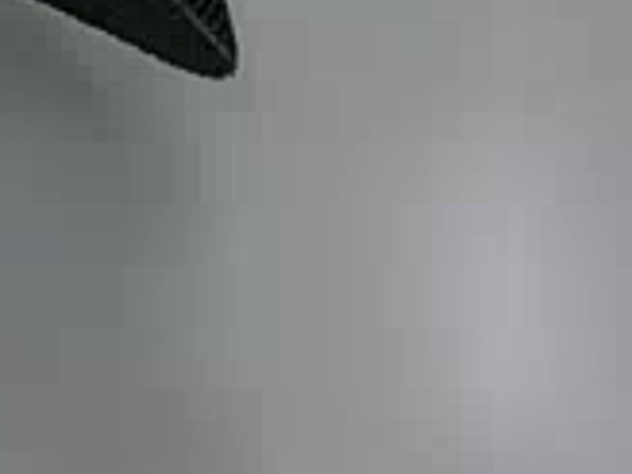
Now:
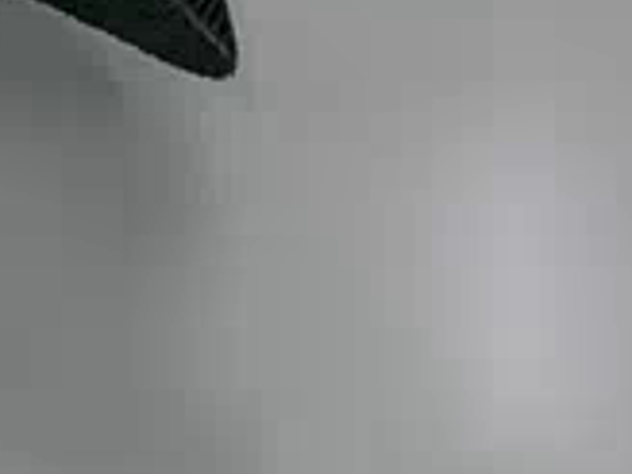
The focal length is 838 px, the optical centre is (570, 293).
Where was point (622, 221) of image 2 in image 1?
[616, 226]
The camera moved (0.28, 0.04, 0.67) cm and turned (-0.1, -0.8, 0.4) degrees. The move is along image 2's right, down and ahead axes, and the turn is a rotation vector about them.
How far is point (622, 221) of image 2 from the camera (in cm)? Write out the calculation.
In image 1: (616, 226)
Lens distortion: small
With the camera's turn undone = (616, 226) rotated by (0.1, 0.8, -0.4) degrees = (627, 224)
Parallax in x = 627 - 622 = 5 px, too small to triangulate
Estimated depth ≈ 31.6 cm
